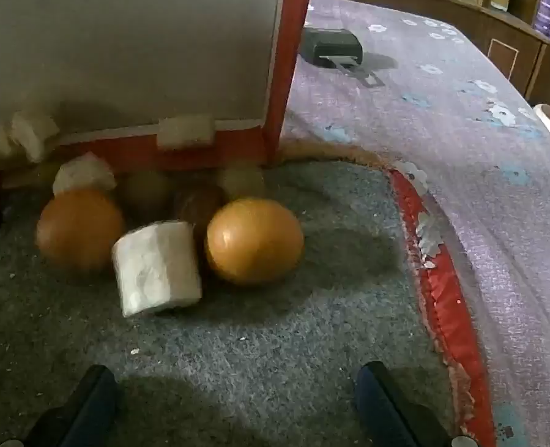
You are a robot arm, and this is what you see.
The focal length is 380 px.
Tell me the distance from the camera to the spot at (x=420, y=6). I'd estimate 105.4 cm.
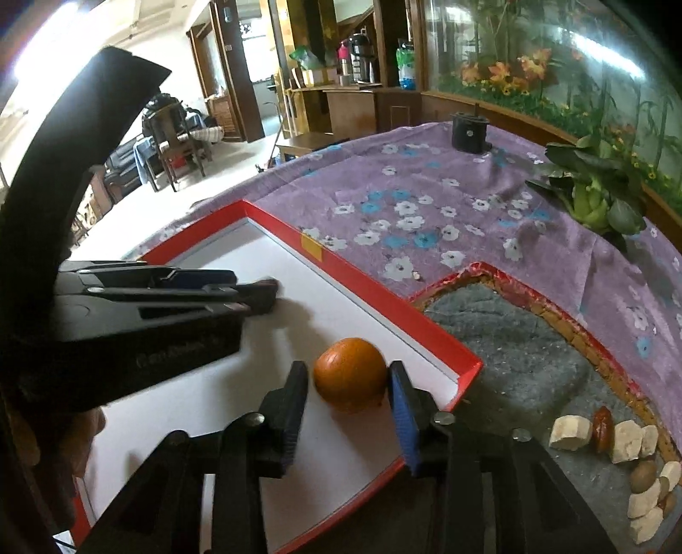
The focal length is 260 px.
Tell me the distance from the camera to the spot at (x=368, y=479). I'd estimate 10.1 cm.
